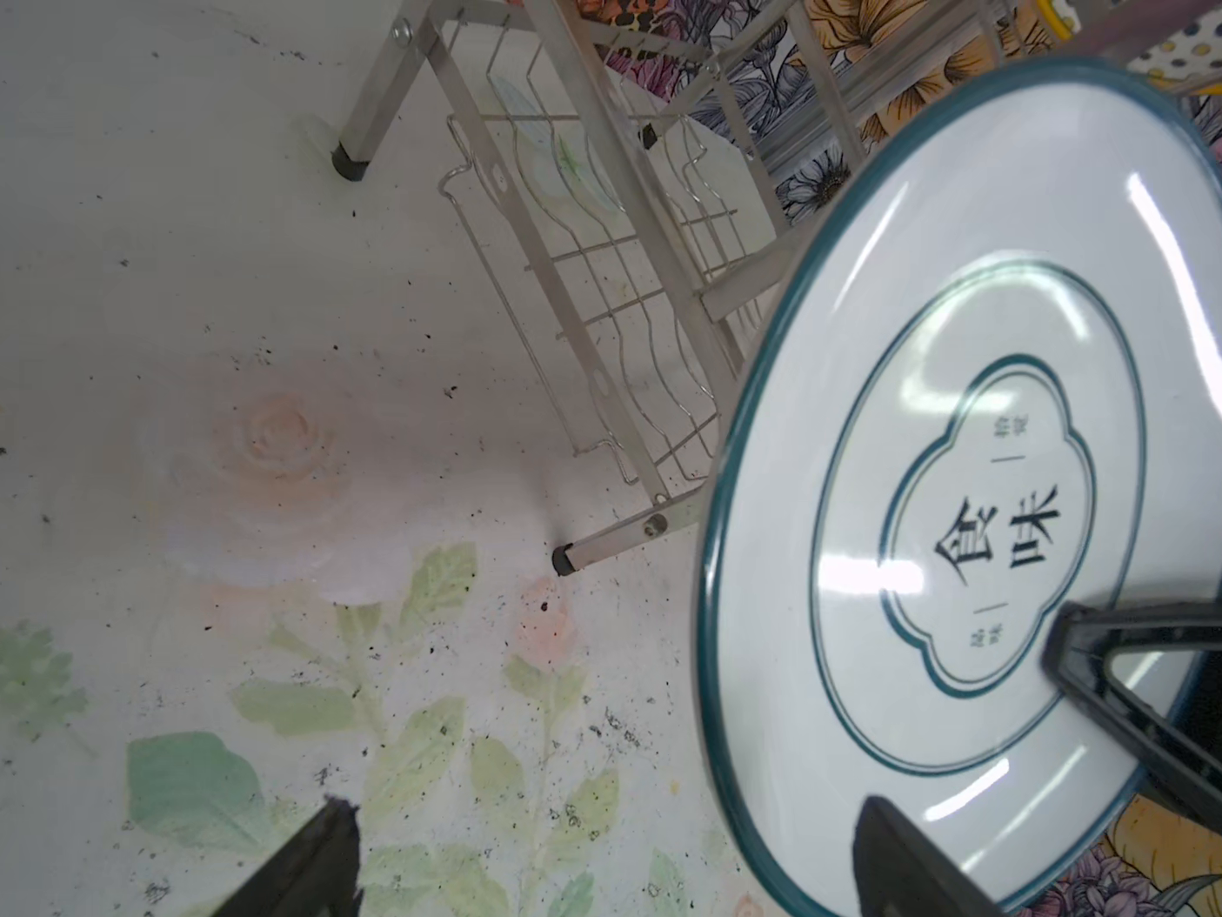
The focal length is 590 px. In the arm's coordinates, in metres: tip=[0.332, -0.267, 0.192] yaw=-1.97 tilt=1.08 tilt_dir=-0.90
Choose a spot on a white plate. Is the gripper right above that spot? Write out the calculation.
White plate: pixel (988, 447)
Going straight down, the gripper lands at: (277, 811)
Gap right in the picture: about 0.065 m
Gap up in the picture: about 0.070 m
Picture right, in the arm's axes = (cos(yaw), sin(yaw)) = (cos(-1.97), sin(-1.97)) = (-0.389, -0.921)
Picture up, in the arm's axes = (-sin(yaw), cos(yaw)) = (0.921, -0.389)
Move = gap right * picture right + gap up * picture up = 0.065 * (-0.389, -0.921) + 0.070 * (0.921, -0.389) = (0.039, -0.087) m
Goal = tip + move = (0.332, -0.267) + (0.039, -0.087) = (0.371, -0.354) m
Length of the move = sqrt(0.039^2 + (-0.087)^2) = 0.095 m
Lined up (within 0.02 m)? 0.095 >= 0.02, so no
